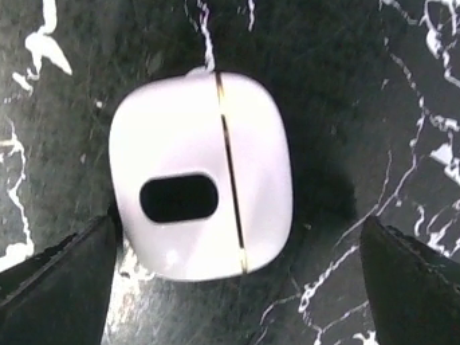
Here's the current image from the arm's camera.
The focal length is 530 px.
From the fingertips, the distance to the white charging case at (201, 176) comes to 28 mm.
